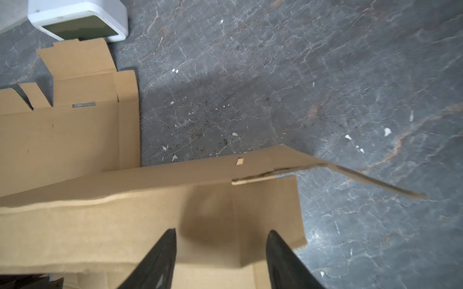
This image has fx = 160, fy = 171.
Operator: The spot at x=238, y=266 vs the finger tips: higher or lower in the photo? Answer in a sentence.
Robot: In the photo, the spot at x=238, y=266 appears lower than the finger tips.
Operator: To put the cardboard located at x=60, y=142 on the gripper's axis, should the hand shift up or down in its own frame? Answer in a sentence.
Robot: Shift down.
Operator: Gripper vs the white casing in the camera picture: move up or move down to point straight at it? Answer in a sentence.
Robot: Go up to aim at the white casing.
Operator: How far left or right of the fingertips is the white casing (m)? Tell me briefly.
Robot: From here, 0.259 meters left.
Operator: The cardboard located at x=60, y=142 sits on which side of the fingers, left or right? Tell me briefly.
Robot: Left!
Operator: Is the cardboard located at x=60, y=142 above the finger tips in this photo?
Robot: Yes.
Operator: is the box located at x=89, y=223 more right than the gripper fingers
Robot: No.
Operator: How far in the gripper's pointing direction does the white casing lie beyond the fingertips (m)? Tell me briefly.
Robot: Looks like 0.245 meters.
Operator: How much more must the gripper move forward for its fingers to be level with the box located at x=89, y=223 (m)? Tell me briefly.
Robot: Roughly 0.019 meters ahead of the tips.
